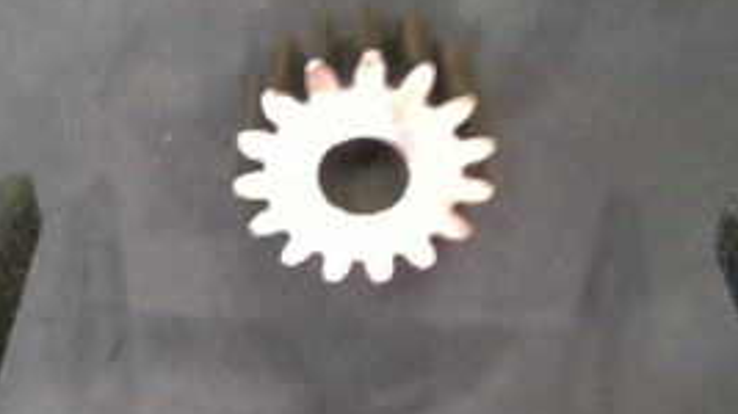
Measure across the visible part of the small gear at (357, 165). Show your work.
True span ~ 3.5 cm
Opposite edges: (254, 159), (466, 172)
Span in the image = sqrt((466 - 254)**2 + (172 - 159)**2) = 212 px
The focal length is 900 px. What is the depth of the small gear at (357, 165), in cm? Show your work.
Depth = focal length * true span / span in the image = 900 * 3.5 / 212 = 14.9 cm
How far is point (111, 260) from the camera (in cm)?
18.3
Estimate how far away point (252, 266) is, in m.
0.184
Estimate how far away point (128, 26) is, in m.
0.156
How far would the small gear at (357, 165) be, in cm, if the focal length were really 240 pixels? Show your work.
Depth = focal length * true span / span in the image = 240 * 3.5 / 212 = 4.0 cm
